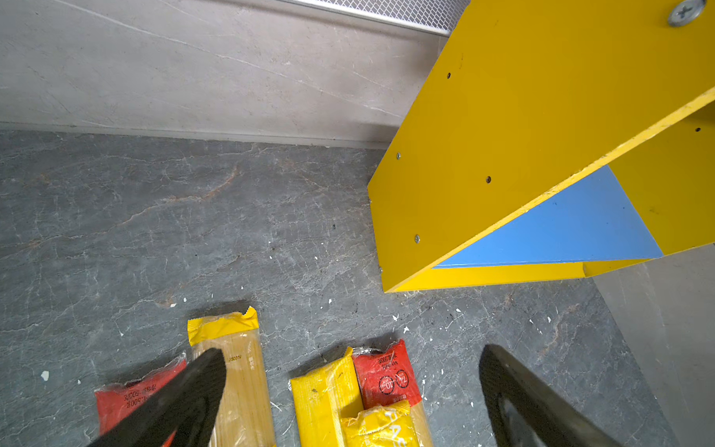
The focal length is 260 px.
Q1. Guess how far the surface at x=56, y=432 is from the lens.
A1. 11.2 inches

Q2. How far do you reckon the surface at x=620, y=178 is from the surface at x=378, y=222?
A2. 20.2 inches

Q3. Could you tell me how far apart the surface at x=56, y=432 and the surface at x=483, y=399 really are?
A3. 21.3 inches

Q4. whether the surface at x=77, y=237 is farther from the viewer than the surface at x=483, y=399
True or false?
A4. false

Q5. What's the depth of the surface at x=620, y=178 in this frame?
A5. 21.5 inches

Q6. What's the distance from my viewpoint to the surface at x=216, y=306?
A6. 14.6 inches

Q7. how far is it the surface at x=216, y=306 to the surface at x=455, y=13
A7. 18.6 inches

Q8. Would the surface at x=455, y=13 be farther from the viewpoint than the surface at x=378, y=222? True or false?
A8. false

